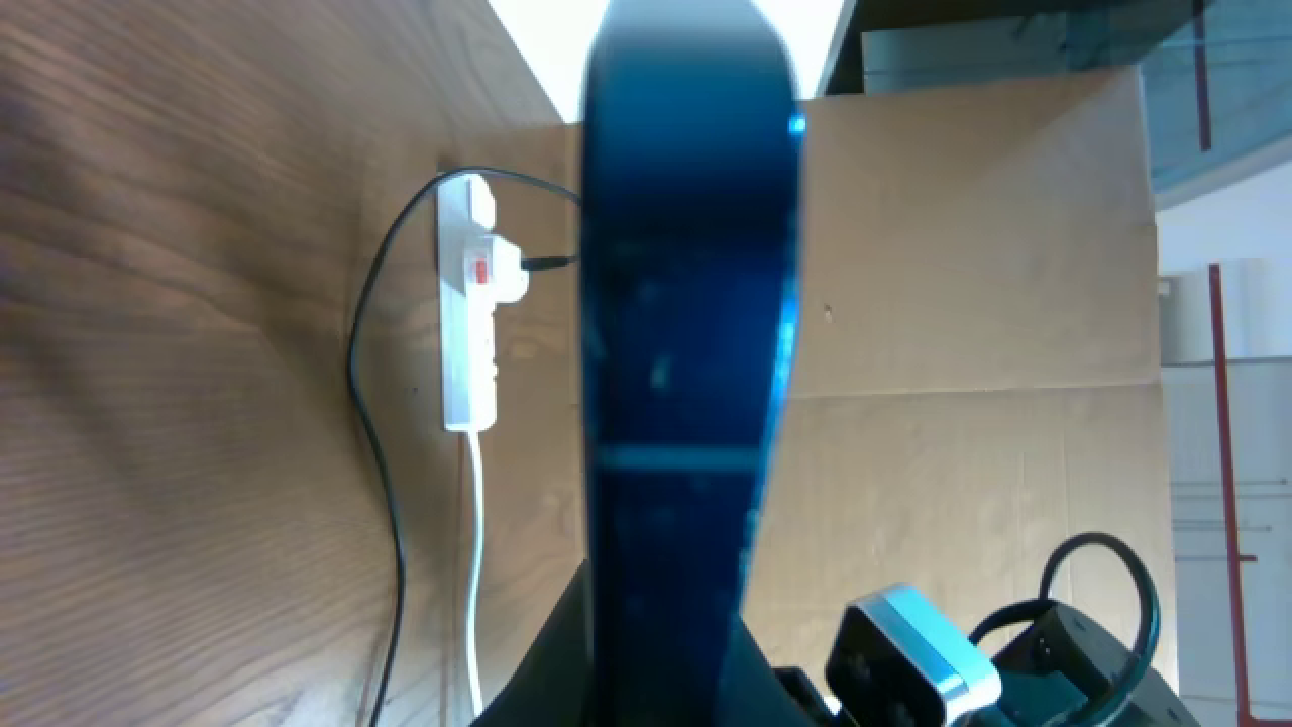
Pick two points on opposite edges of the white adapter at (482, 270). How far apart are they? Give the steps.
True span ~ 20.3 cm
Opposite edges: (479, 176), (488, 426)
Apparent span = sqrt((488 - 479)**2 + (426 - 176)**2) = 250 px
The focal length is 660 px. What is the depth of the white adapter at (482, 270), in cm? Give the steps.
Distance = focal length * true span / apparent span = 660 * 20.3 / 250 = 53.6 cm
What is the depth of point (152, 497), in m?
0.250
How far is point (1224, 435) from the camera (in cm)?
273.8
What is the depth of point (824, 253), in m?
0.895
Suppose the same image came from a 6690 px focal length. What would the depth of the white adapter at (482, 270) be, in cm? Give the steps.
Distance = focal length * true span / apparent span = 6690 * 20.3 / 250 = 543.2 cm
